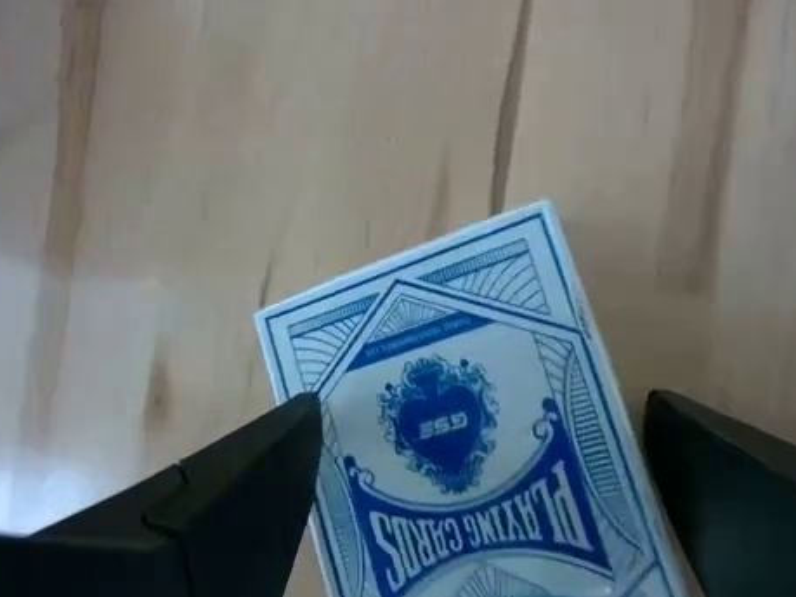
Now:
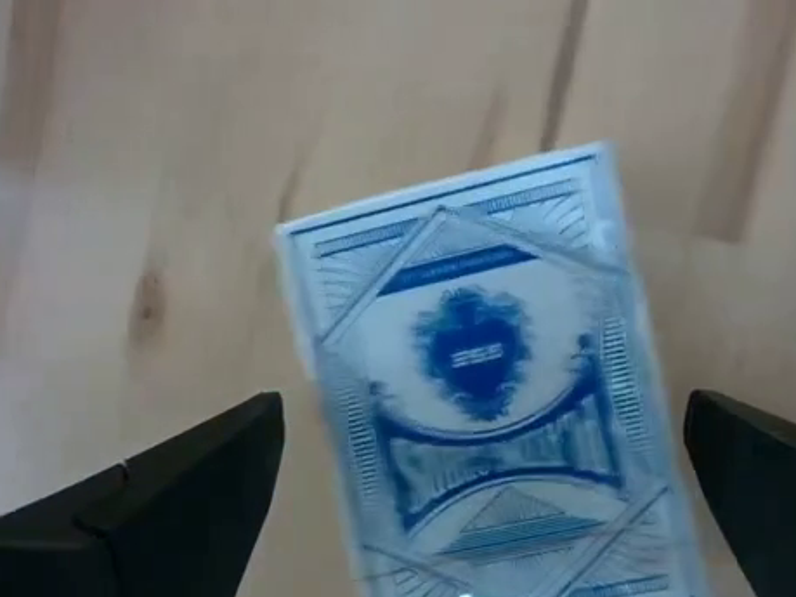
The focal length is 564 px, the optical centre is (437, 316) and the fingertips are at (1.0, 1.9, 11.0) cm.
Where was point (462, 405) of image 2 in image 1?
[432, 477]
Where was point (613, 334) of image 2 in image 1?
[579, 395]
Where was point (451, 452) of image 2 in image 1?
[426, 526]
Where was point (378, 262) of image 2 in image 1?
[345, 339]
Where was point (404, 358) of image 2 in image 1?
[374, 431]
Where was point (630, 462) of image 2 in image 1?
[609, 534]
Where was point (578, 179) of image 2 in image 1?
[526, 239]
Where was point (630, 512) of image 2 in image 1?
[617, 592]
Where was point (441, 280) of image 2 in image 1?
[403, 352]
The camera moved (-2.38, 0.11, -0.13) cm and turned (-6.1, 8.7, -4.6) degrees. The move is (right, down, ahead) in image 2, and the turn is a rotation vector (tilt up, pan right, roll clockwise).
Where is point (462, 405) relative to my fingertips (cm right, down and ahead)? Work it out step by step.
Match in image 1: (432, 477)
Lens distortion: small
Without the rotation = (432, 477) rotated by (6.1, -8.7, 4.6) degrees = (336, 411)
Parallax in x = 336 - 462 = -126 px
Pixels from centre = 336 - 437 = -101 px
Depth = (focal length × move right - pixels from centre × move ahead) / parallax = (564 × (-2.38) - (-101) × (-0.13)) / (-126) = (-1342.32 - 13.13) / (-126) = -1355.45 / (-126) = 10.8 cm
Right of the camera = (x - centre x) × depth / focal length = (462 - 437) × 10.8 / 564 = 0.5 cm
Down from the camera = (y - centre y) × depth / focal length = (405 - 316) × 10.8 / 564 = 1.7 cm
Offset = (right, down, depth) - fingertips = (0.5, 1.7, 10.8) - (1.0, 1.9, 11.0) = (-0.5, -0.2, -0.2) cm
Would closing now pinch that exact spot? yes
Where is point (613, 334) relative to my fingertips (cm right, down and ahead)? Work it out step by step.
Match in image 1: (579, 395)
Lens distortion: small
Without the rotation = (579, 395) rotated by (6.1, -8.7, 4.6) degrees = (486, 341)
Parallax in x = 486 - 613 = -127 px
Pixels from centre = 486 - 437 = 49 px
Depth = (focal length × move right - pixels from centre × move ahead) / parallax = (564 × (-2.38) - 49 × (-0.13)) / (-127) = (-1342.32 - (-6.37)) / (-127) = -1335.95 / (-127) = 10.5 cm
Right of the camera = (x - centre x) × depth / focal length = (613 - 437) × 10.5 / 564 = 3.3 cm
Down from the camera = (y - centre y) × depth / focal length = (334 - 316) × 10.5 / 564 = 0.3 cm
Offset = (right, down, depth) - fingertips = (3.3, 0.3, 10.5) - (1.0, 1.9, 11.0) = (2.3, -1.6, -0.5) cm
Would closing now pinch that exact spot? maybe
